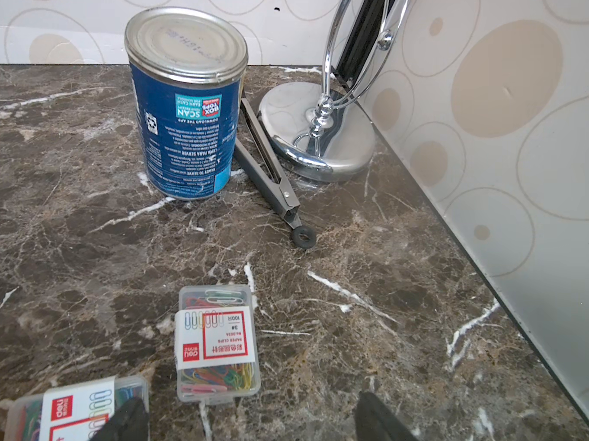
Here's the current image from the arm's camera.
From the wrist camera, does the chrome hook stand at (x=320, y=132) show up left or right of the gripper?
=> right
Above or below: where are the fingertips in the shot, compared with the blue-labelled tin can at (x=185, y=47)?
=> below
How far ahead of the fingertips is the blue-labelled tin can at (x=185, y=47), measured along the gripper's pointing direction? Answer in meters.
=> 0.170
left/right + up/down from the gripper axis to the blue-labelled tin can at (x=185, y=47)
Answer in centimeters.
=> 4.7 to the left, 11.3 up
